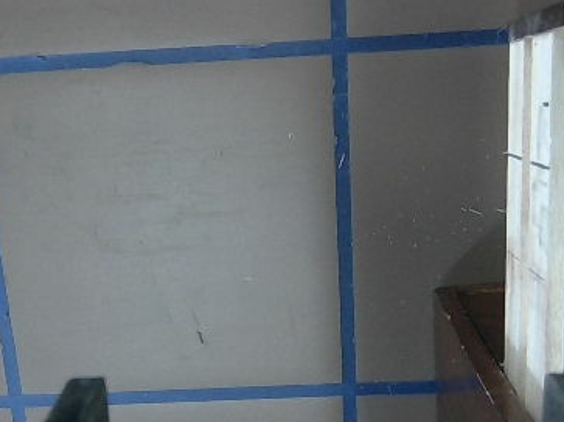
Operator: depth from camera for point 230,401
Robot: From the look of it, point 230,401 is 51.6 cm from the camera.
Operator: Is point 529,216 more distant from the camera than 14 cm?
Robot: yes
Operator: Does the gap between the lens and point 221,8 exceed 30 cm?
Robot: yes
